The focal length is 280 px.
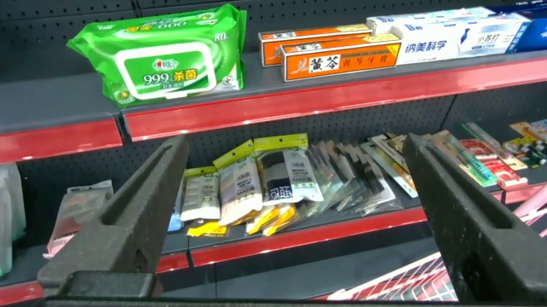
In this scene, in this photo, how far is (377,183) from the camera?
2.348 feet

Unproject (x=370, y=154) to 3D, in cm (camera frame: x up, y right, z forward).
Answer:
(-0.2, 29.0, 83.1)

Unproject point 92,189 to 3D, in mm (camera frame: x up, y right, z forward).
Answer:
(-96, -484, 752)

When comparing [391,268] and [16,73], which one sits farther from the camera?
[391,268]

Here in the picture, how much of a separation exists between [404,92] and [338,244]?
0.71 metres

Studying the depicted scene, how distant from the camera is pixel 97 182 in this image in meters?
0.81

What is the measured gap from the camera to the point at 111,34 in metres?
0.32

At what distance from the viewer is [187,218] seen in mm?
686

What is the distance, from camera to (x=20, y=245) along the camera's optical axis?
0.68 meters

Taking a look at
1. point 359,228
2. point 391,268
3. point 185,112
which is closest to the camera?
point 185,112

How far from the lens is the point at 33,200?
76.7cm

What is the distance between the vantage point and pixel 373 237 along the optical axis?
1.01 meters

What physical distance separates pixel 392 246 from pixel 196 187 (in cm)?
75.4

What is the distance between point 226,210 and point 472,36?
58.1 cm

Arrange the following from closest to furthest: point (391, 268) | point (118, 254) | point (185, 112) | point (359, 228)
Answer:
1. point (118, 254)
2. point (185, 112)
3. point (359, 228)
4. point (391, 268)

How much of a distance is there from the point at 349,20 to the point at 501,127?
0.71 m

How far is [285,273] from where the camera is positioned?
0.99 m

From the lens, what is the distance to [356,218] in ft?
2.20

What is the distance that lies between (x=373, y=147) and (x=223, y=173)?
45.9cm

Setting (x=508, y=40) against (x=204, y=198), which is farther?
(x=204, y=198)

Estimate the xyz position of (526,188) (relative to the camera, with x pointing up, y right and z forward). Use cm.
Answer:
(-9.0, 67.6, 74.2)

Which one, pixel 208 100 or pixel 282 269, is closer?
pixel 208 100

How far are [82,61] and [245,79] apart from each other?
1.077ft
